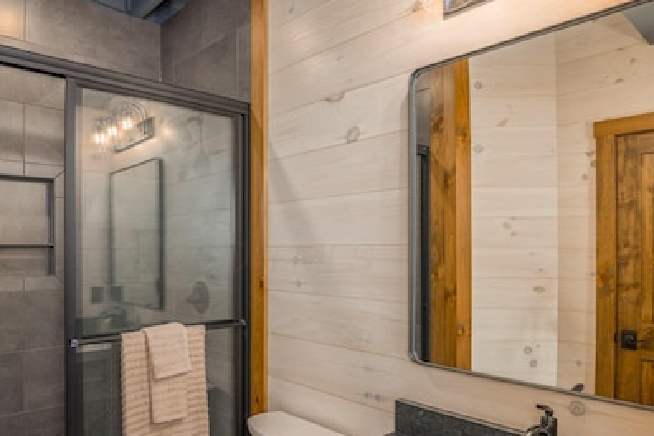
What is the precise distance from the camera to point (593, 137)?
122 cm

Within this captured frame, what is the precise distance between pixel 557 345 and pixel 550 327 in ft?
0.15

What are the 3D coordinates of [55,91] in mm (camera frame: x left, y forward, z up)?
(1329, 2305, 615)

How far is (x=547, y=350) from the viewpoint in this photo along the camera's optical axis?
1.25 meters

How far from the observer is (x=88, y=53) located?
8.11ft

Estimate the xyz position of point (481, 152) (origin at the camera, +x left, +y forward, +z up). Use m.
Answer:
(-0.41, 1.42, 0.17)

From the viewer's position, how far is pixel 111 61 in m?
2.57

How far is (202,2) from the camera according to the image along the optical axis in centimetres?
244

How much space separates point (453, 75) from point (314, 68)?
58 centimetres

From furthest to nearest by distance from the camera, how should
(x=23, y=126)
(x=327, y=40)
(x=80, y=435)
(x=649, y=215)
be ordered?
1. (x=23, y=126)
2. (x=327, y=40)
3. (x=80, y=435)
4. (x=649, y=215)

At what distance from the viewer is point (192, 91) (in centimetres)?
187

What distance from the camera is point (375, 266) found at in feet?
5.32

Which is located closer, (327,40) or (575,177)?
(575,177)

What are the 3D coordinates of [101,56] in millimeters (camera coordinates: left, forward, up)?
(1191, 2526, 843)

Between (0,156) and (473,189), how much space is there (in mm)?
2026

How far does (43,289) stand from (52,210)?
0.39 metres

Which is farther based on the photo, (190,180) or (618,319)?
(190,180)

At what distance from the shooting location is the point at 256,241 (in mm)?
2012

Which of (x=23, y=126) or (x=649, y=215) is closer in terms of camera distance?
(x=649, y=215)

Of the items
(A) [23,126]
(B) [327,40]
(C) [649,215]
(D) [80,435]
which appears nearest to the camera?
(C) [649,215]

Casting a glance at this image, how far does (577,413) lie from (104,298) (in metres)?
1.40

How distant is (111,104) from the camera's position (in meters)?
1.65

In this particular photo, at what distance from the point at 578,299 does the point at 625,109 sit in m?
0.43
